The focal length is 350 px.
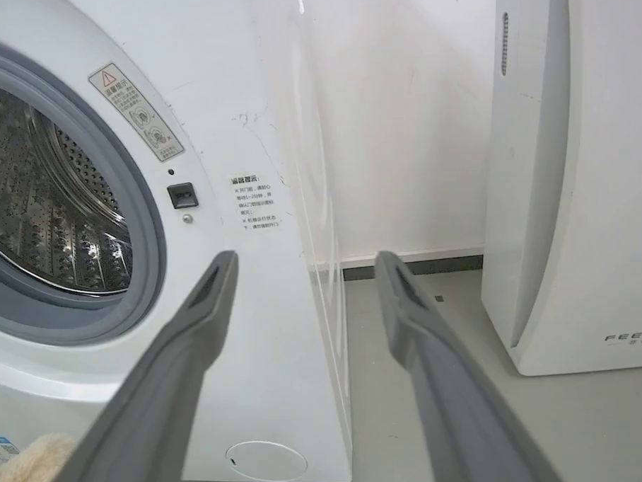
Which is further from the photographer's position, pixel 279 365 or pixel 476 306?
pixel 476 306

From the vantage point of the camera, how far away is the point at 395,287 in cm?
9.7

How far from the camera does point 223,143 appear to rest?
257mm

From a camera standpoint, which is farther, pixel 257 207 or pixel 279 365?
pixel 279 365

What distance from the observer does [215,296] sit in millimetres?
89

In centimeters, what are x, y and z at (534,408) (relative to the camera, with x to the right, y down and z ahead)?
(35.2, 27.7, 58.2)

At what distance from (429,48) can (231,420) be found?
727 millimetres

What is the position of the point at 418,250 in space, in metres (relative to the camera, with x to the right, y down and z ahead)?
(0.250, 0.024, 0.910)

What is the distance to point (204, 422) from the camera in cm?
43.5

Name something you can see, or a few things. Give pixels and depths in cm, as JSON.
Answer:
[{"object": "machine", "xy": [245, 344], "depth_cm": 35.9}]

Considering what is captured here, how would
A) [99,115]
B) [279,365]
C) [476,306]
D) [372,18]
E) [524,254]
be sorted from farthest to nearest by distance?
1. [476,306]
2. [372,18]
3. [524,254]
4. [279,365]
5. [99,115]

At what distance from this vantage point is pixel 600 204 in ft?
1.437

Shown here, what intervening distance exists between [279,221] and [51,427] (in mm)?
493

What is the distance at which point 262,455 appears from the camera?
0.470 metres

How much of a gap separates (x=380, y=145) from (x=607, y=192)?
0.441m

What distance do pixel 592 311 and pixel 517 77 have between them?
0.357 meters

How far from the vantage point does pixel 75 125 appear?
26.9 centimetres

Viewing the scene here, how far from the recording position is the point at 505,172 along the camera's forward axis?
1.833 ft
